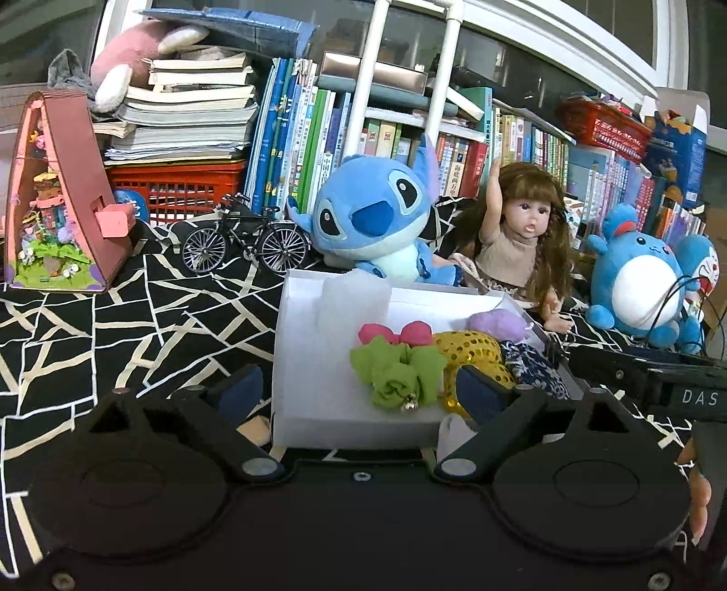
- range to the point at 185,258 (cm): 39.5
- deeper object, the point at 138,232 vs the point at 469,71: point at 469,71
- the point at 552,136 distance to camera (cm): 53.9
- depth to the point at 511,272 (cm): 46.9
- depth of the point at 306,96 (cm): 40.9
